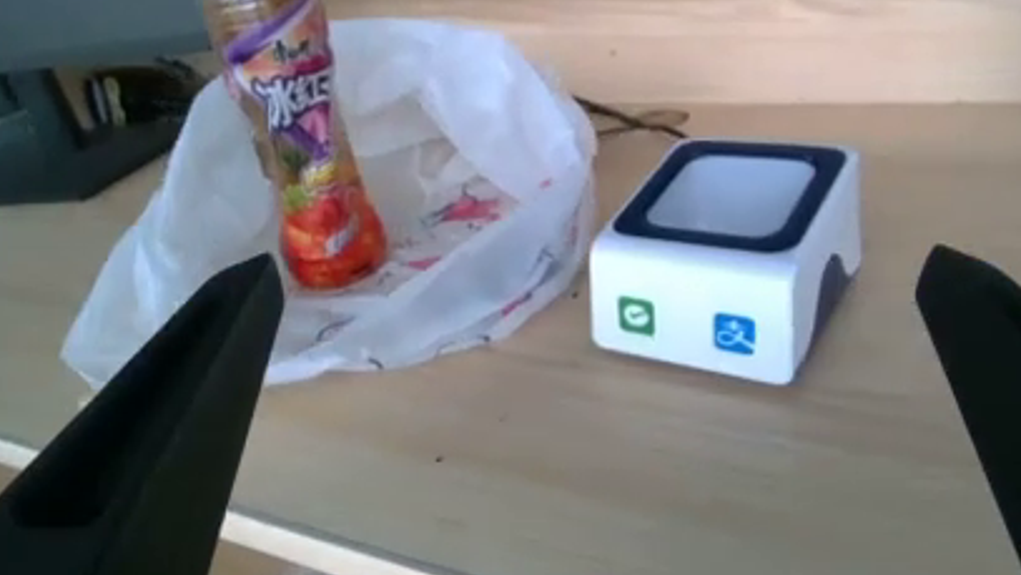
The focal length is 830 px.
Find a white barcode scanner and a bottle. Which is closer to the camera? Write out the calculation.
White barcode scanner: at (733, 259), depth ≈ 34.6 cm
Bottle: at (292, 106), depth ≈ 45.4 cm
Comparison: 34.6 < 45.4
Closer: white barcode scanner
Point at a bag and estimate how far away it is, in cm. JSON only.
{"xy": [475, 272], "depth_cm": 42.8}
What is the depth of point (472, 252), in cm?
43.4
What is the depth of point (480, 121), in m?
0.571
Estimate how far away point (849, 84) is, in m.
0.637
